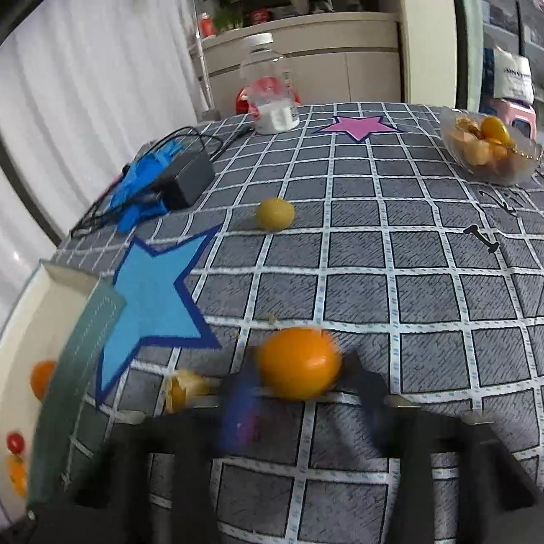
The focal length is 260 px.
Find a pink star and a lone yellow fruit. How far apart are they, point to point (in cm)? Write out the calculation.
Pink star: at (358, 126), depth ≈ 30.4 cm
Lone yellow fruit: at (275, 214), depth ≈ 17.8 cm
Difference in the image plane ≈ 19.8 cm
Depth difference = 30.4 - 17.8 = 12.6 cm
Straight-line distance = √(difference in the image plane² + depth difference²) = √(19.8² + 12.6²) = 23.5 cm
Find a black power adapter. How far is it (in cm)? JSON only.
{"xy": [187, 180], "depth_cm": 22.7}
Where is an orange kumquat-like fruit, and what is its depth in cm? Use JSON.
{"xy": [298, 362], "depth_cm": 10.3}
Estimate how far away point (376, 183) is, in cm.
21.0
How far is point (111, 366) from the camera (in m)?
0.142
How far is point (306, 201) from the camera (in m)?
0.208
